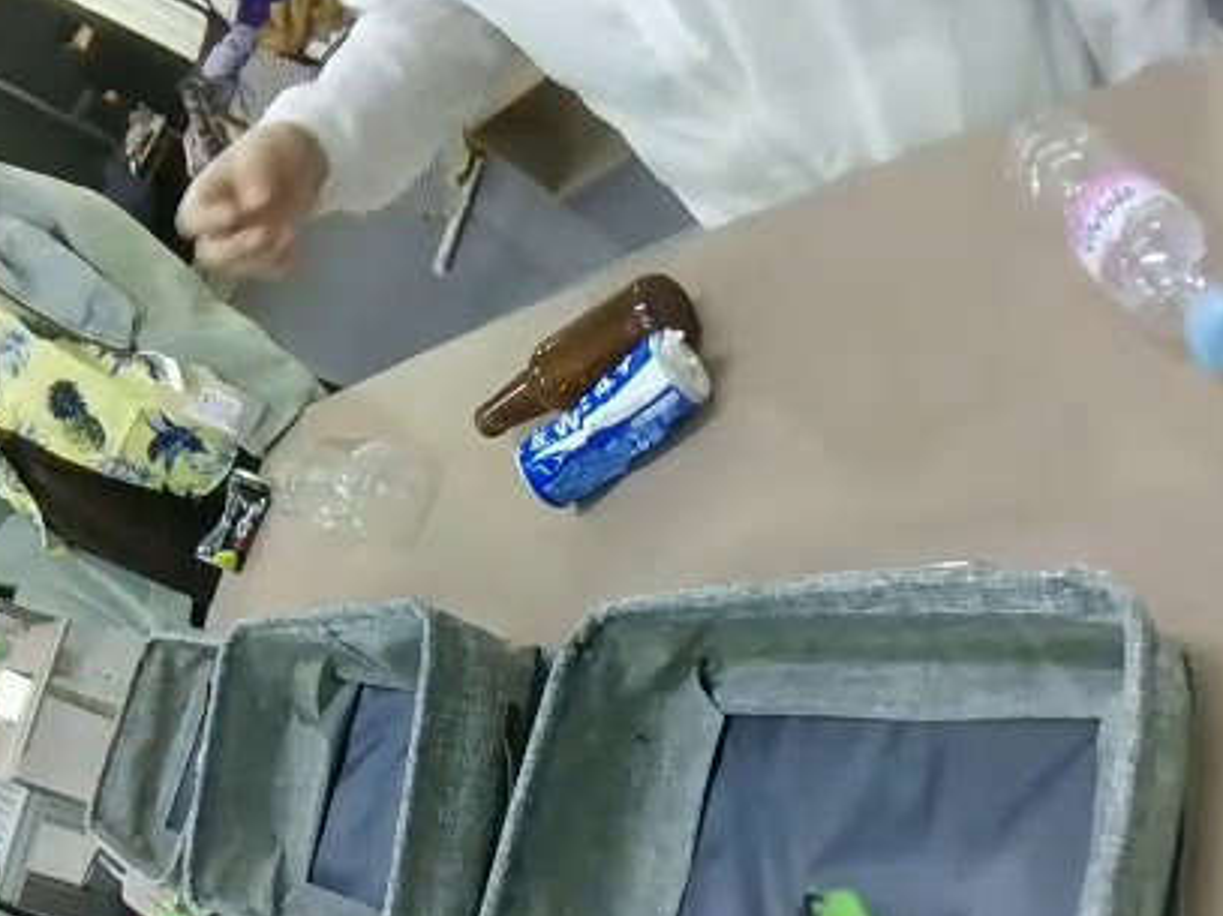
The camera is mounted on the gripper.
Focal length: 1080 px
(1) Tell me if the blue can would slide into a 7.7 cm opening without touching the sides.
Solution: Yes.
(2) Give me the range from the camera to the blue can. Reply in plain English.
Solution: From the lens, the blue can is about 61.1 cm away.
